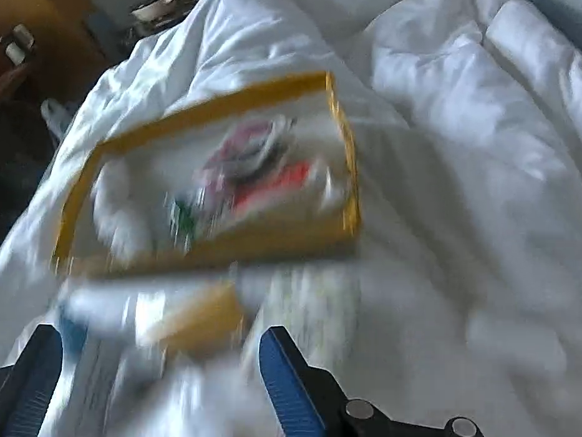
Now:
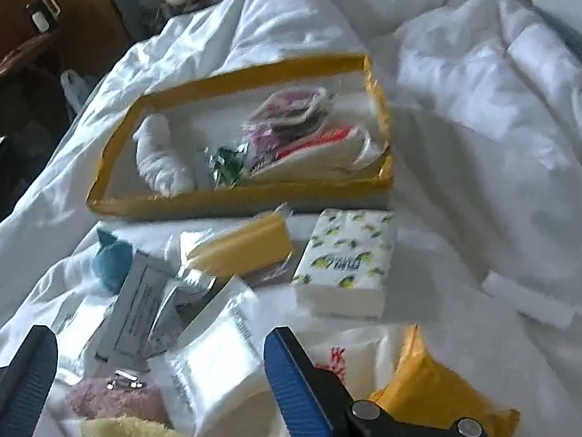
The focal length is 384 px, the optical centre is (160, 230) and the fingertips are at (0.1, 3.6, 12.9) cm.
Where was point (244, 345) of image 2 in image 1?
[190, 432]
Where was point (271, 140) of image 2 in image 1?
[226, 189]
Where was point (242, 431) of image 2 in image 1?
out of view
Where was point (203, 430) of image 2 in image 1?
out of view
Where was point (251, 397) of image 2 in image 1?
out of view
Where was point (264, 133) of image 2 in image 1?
[218, 183]
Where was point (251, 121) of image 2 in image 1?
[206, 166]
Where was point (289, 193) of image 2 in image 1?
[247, 247]
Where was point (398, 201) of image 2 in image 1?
[372, 241]
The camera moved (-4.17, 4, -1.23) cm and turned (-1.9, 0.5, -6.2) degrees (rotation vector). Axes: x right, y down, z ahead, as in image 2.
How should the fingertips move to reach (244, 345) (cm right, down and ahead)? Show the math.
Same point in image 1: (190, 432)
Lens distortion: large, but it mostly cancels out here
Without the rotation = (190, 432) rotated by (1.9, -0.5, 6.2) degrees = (165, 418)
Parallax in x = 165 - 244 = -79 px
Pixels from centre = 165 - 160 = 5 px
Depth = (focal length * move right - pixels from centre * move ahead) / parallax = (384 * (-4.17) - 5 * (-1.23)) / (-79) = (-1601.28 - (-6.15)) / (-79) = -1595.13 / (-79) = 20.2 cm
Right of the camera ≈ 4.6 cm
Down from the camera ≈ 6.3 cm
Offset = (right, down, depth) - fingertips = (4.6, 6.3, 20.2) - (0.1, 3.6, 12.9) = (4.5, 2.7, 7.3) cm
Would closing now pinch that exact spot? no
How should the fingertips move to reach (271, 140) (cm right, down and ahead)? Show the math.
Same point in image 1: (226, 189)
Lens distortion: too large to triangulate
Estimated depth ≈ 31.1 cm
Right of the camera ≈ 9.5 cm
Down from the camera ≈ -7.7 cm
Offset = (right, down, depth) - fingertips = (9.5, -7.7, 31.1) - (0.1, 3.6, 12.9) = (9.4, -11.3, 18.2) cm
Would closing now pinch that exact spot? no
